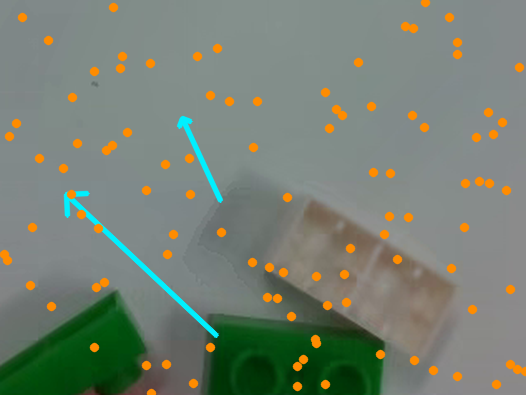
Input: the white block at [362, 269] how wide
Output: 15 mm.
